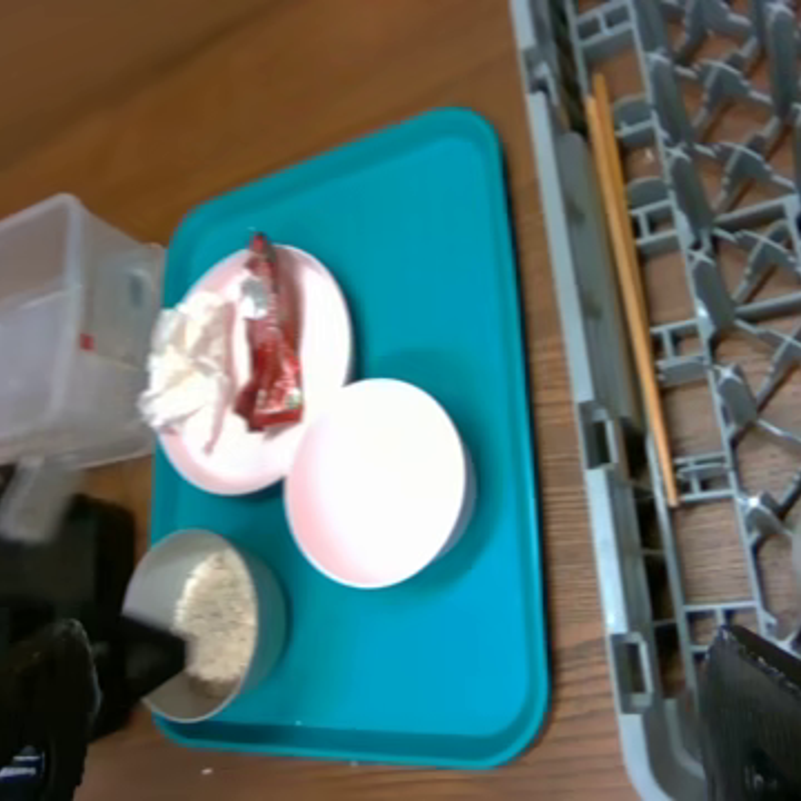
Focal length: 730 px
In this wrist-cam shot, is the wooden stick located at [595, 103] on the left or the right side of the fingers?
Looks like right.

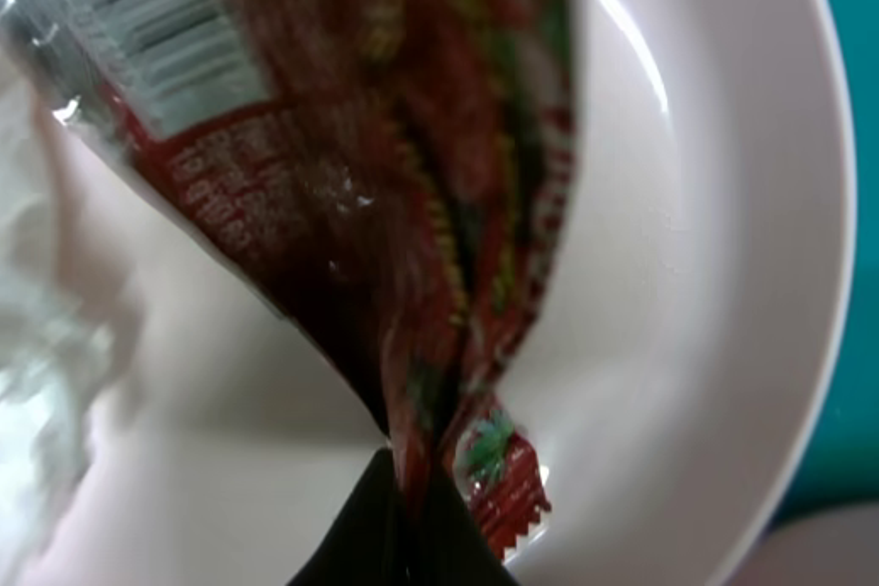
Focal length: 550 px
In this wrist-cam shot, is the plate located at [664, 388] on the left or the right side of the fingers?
Looks like right.

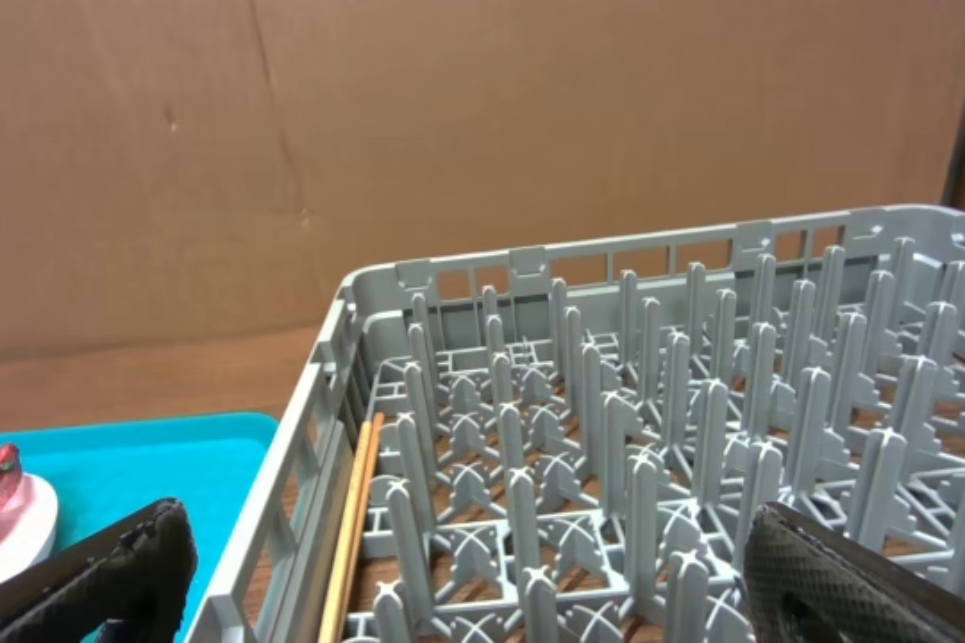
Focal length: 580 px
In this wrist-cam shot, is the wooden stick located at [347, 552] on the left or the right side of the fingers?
Looks like left.

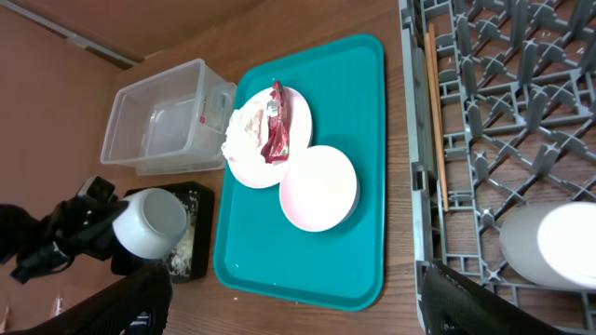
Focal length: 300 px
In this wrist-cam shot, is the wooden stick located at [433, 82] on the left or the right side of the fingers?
Looks like right.

